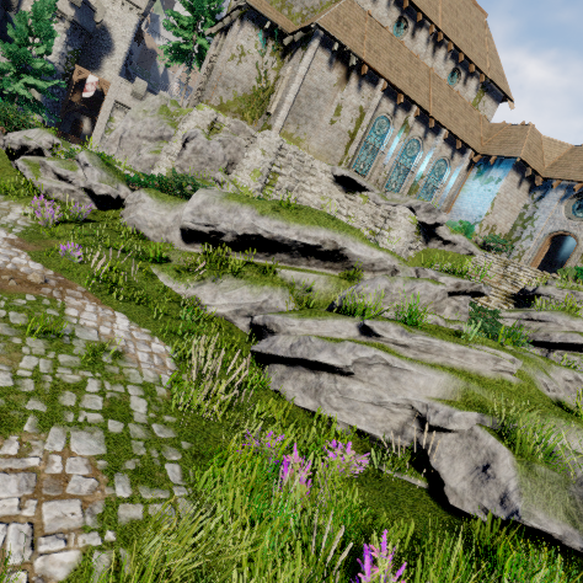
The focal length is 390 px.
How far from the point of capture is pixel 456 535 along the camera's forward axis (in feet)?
17.7

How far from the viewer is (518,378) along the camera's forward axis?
7849 millimetres

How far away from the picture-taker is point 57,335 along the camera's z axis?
6233 millimetres

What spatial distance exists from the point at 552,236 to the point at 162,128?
25.9 m

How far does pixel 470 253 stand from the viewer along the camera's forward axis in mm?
25021

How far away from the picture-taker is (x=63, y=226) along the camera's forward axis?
449 inches

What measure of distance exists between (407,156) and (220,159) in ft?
42.0

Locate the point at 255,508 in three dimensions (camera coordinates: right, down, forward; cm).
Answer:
(-46, 260, 478)

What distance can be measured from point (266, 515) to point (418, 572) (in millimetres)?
1627

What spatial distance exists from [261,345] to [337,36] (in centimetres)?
1948

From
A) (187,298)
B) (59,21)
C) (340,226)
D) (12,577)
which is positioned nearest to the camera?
(12,577)

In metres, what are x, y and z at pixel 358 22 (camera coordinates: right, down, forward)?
(3.71, -15.27, 22.28)

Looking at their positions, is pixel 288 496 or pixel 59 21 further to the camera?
pixel 59 21

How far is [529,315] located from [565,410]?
9389 millimetres

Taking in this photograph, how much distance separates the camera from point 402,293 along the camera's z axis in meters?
9.83

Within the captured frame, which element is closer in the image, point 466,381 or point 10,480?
point 10,480

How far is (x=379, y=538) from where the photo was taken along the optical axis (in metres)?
4.80

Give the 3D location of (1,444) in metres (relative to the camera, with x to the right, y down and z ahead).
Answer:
(-3.00, 1.58, 3.86)

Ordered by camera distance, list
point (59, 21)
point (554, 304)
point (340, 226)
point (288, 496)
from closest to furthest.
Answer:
point (288, 496) → point (340, 226) → point (554, 304) → point (59, 21)

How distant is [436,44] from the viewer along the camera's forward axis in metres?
27.6

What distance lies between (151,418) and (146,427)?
0.85 feet

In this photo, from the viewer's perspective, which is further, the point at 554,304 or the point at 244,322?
the point at 554,304

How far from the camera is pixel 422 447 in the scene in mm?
6894
